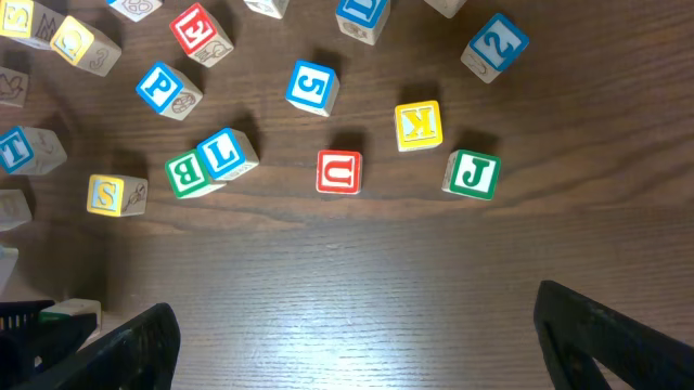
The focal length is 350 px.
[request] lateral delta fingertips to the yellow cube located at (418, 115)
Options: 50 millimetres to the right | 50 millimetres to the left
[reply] 50 millimetres to the right
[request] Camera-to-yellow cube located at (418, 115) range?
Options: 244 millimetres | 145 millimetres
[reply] 244 millimetres
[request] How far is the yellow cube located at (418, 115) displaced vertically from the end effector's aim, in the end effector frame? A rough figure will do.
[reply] 19 millimetres up.
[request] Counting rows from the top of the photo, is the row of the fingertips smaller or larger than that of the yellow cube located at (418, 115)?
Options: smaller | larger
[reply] larger
